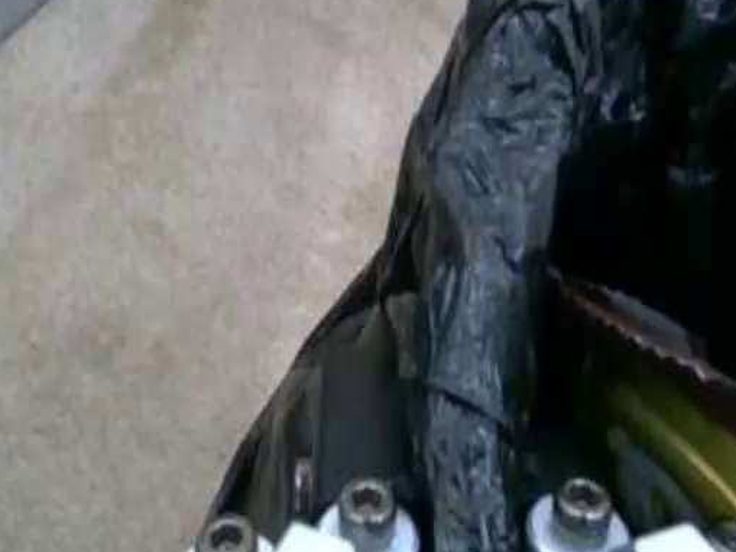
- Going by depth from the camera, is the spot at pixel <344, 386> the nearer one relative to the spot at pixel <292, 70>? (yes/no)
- yes
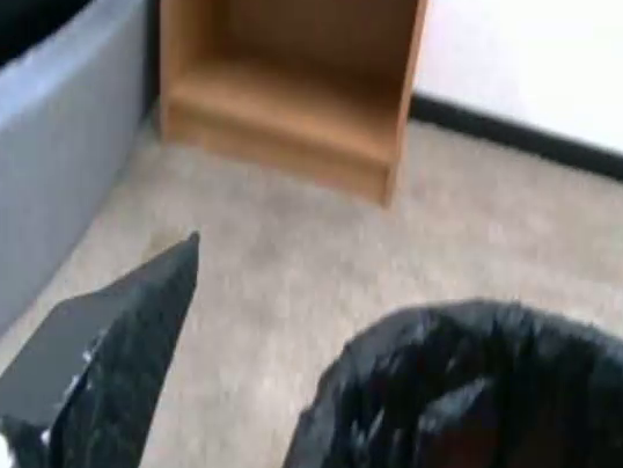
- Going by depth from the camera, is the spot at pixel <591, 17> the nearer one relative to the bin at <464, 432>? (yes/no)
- no
